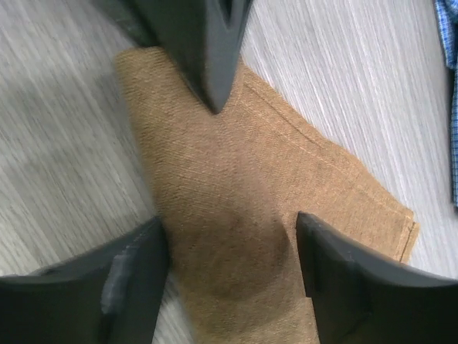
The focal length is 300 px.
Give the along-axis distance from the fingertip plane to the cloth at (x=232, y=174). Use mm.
9 millimetres
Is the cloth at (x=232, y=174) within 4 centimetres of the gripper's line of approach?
Yes
